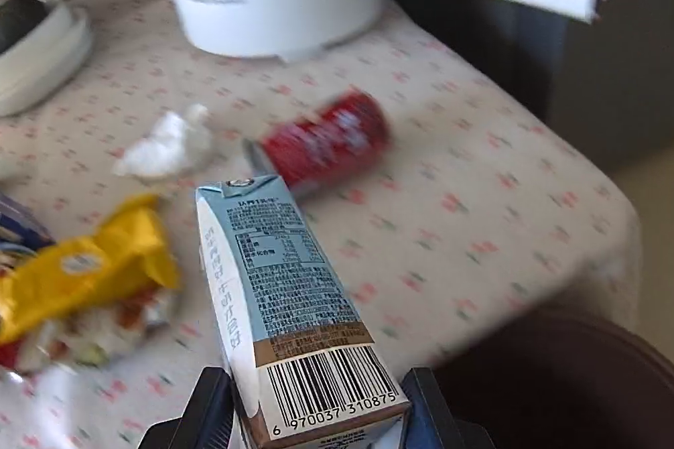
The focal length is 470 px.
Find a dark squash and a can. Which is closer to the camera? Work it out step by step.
Dark squash: at (21, 14), depth ≈ 43.2 cm
Can: at (341, 138), depth ≈ 29.2 cm
Depths: 29.2 < 43.2
Closer to the camera: can
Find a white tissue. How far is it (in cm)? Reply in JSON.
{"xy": [177, 147], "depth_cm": 33.9}
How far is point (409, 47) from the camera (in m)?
0.424
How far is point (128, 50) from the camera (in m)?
0.503
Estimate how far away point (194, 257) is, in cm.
29.2
